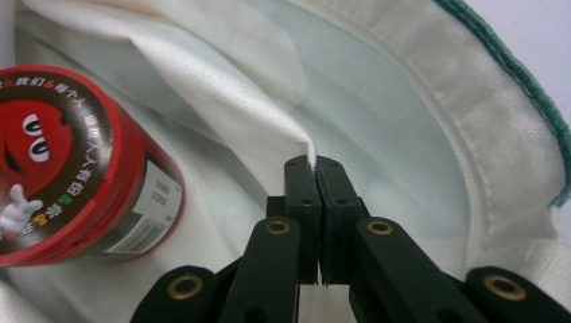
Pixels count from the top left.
camera depth of the jar at 74,167 - 3.4 inches
point 286,92 distance from viewpoint - 6.6 inches
distance camera to point 98,279 - 5.6 inches
measured depth of point 408,140 - 6.3 inches
point 311,78 or point 121,195 in front - point 121,195
spatial distance point 140,101 to the jar at 74,167 - 3.5 inches
